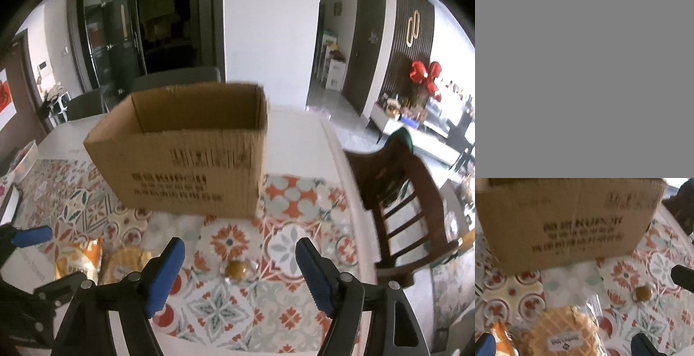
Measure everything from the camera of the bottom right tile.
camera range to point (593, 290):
10.1 inches
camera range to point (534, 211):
6.5 inches
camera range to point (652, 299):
10.5 inches
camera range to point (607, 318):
9.3 inches
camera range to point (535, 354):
6.7 inches
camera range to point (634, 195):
7.5 inches
